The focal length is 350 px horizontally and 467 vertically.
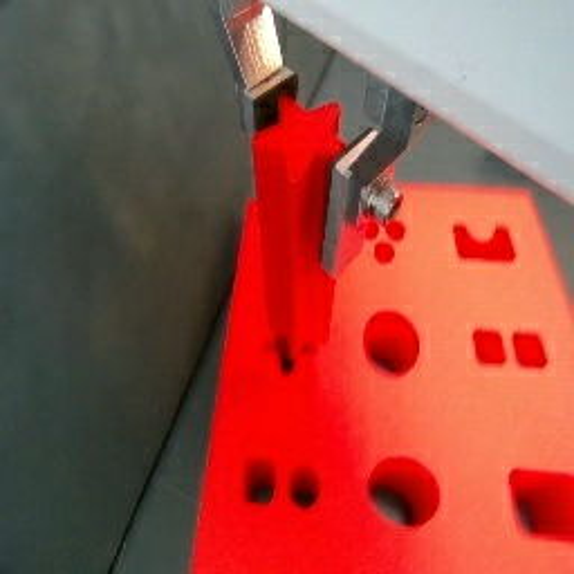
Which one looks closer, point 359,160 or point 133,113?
point 359,160

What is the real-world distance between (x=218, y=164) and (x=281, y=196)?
0.210m

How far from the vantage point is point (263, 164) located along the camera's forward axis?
0.404 feet

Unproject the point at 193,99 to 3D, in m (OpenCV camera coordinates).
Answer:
(-0.075, -0.124, 0.305)

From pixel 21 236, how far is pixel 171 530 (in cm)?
16.5

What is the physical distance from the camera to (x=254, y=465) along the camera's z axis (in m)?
0.202

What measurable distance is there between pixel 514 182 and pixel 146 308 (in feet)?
1.204

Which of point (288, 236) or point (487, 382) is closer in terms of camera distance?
point (288, 236)

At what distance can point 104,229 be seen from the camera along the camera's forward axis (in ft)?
0.784

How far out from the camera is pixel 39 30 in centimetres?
22.8

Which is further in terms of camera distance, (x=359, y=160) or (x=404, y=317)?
(x=404, y=317)

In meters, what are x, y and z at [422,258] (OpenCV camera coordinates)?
(0.104, -0.017, 0.257)

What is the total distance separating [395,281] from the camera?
249 mm

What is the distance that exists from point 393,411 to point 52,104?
0.261m

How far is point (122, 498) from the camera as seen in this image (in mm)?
225

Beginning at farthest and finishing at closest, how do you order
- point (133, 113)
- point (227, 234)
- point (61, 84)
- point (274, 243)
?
point (227, 234), point (133, 113), point (61, 84), point (274, 243)

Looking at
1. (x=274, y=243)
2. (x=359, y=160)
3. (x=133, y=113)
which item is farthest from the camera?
(x=133, y=113)

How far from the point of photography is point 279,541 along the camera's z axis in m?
0.179

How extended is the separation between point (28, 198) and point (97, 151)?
0.051 m

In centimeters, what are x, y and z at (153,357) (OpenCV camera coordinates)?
(-9.1, 3.7, 25.2)

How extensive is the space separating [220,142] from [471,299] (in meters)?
0.228

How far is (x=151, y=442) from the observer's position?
243mm

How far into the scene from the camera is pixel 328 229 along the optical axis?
4.84 inches
